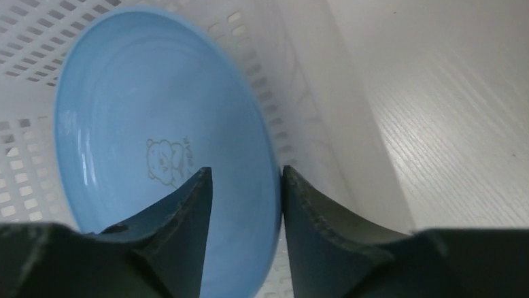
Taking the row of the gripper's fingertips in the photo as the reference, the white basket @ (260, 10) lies above it.
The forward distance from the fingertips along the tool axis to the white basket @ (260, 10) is 107 mm.
